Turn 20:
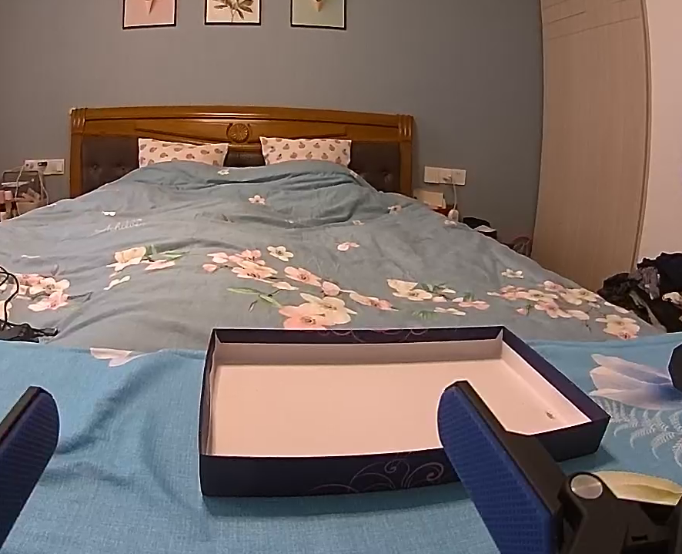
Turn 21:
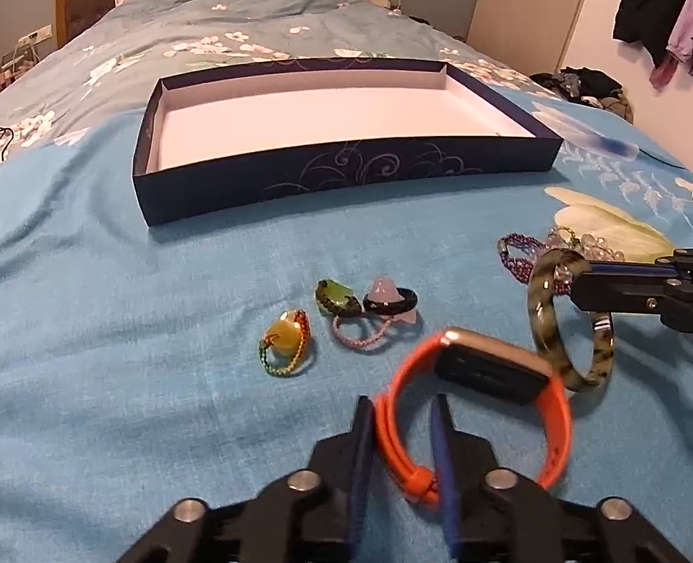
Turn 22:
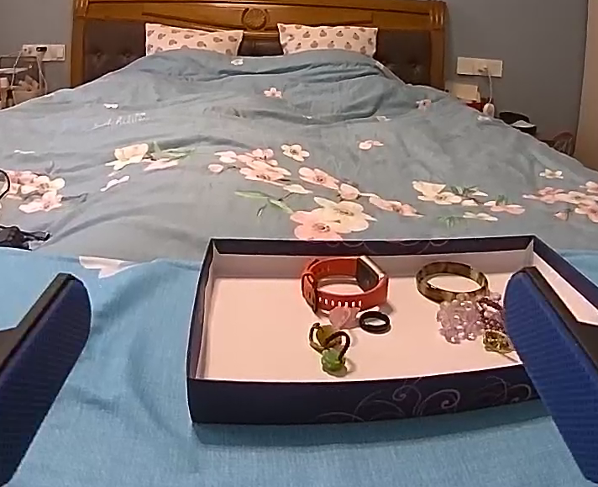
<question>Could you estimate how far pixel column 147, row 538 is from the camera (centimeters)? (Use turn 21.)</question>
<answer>5.6cm</answer>
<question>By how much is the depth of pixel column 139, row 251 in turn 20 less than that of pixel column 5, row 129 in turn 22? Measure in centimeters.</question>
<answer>19.3cm</answer>
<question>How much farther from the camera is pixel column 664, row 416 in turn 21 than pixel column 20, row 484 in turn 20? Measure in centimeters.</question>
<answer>5.0cm</answer>
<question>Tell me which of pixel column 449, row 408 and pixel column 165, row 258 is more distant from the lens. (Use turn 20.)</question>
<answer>Pixel column 165, row 258</answer>
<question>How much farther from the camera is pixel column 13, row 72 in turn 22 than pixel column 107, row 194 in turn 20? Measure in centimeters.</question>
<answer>59.5cm</answer>
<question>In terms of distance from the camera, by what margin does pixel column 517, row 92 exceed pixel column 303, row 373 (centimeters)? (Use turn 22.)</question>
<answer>213.8cm</answer>
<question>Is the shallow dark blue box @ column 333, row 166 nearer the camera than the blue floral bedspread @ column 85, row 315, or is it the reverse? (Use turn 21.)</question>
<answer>The blue floral bedspread</answer>
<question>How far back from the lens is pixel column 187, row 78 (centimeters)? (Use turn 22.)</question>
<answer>188.7cm</answer>
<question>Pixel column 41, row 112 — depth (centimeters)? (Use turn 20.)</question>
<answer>210.9cm</answer>
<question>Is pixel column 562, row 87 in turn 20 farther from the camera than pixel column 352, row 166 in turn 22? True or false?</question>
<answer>True</answer>
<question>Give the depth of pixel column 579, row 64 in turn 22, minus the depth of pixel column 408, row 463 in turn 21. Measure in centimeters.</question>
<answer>230.1cm</answer>
